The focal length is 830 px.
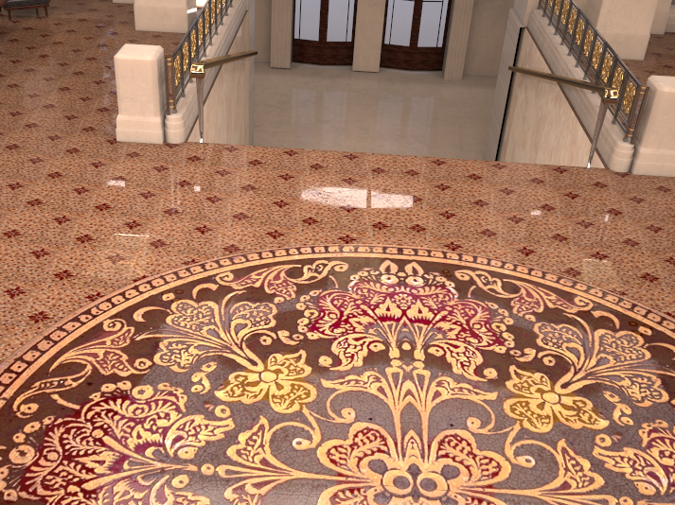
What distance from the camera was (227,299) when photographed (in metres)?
5.76

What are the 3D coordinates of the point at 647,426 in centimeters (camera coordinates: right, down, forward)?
(180, 102, 487)

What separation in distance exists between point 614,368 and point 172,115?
15.4 ft

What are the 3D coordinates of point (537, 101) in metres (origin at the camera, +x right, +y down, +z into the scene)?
(2.58, -1.94, 11.20)

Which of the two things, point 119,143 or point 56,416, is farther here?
point 119,143

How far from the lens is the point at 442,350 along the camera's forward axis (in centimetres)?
540

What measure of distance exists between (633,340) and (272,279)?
2.51 metres

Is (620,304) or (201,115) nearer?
(620,304)

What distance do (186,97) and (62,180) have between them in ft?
5.68

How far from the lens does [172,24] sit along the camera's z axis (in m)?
11.2

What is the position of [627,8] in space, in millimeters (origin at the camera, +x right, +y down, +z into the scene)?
(3610, -3033, 10975)

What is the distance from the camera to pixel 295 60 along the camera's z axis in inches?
792

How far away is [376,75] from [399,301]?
47.8 ft

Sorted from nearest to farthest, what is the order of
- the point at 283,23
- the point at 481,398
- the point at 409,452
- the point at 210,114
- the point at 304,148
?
the point at 409,452 → the point at 481,398 → the point at 210,114 → the point at 304,148 → the point at 283,23

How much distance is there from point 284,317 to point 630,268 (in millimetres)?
2742

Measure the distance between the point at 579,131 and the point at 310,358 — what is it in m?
5.11

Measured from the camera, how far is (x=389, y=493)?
4.26m

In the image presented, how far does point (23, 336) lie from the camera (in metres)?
5.21

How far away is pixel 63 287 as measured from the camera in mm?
5741

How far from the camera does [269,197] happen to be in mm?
7164

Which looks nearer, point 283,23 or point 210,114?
point 210,114

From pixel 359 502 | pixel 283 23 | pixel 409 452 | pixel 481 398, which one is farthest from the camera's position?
pixel 283 23

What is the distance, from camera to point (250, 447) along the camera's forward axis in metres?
4.48
